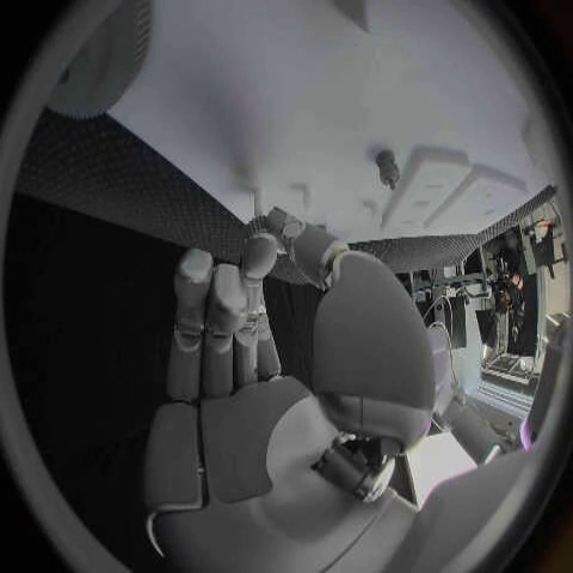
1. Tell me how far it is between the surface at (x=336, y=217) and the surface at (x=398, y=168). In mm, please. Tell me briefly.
Roughly 92 millimeters.
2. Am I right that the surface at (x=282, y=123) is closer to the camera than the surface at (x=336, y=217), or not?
yep
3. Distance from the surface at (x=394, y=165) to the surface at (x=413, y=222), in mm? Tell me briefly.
Around 126 millimeters.
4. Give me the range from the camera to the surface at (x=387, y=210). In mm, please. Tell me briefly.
Depth: 146 millimeters.
